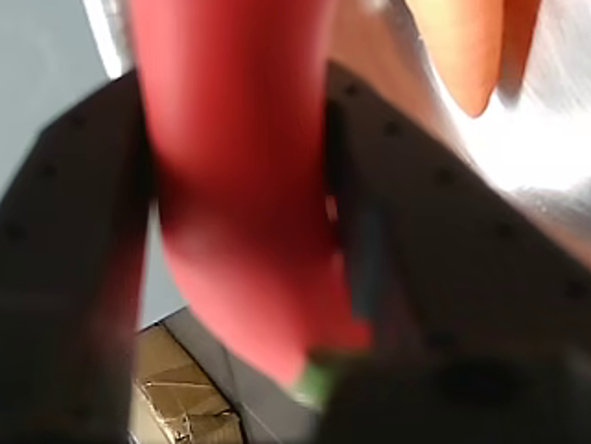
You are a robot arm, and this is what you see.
Pixel [569, 190] lies at roughly 0.225 m from the camera.
From the look of it, pixel [551, 61] is 0.213 m from the camera.
Pixel [577, 118] lies at roughly 0.215 m from the camera.
The vector from pixel [551, 61] to pixel [536, 124] has a length of 0.021 m.
